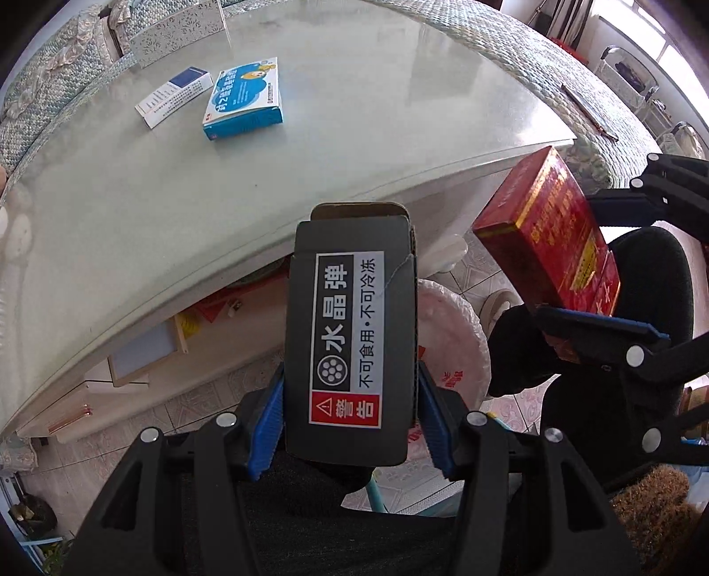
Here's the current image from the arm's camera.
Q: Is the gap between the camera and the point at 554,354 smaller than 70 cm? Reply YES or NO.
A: YES.
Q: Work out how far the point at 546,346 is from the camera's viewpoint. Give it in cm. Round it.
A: 34 cm.
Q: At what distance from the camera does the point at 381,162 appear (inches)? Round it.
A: 7 in.
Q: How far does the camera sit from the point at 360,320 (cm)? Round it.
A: 10 cm.
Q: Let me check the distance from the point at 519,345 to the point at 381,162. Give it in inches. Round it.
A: 15 in.
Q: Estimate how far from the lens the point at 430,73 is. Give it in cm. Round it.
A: 21 cm.
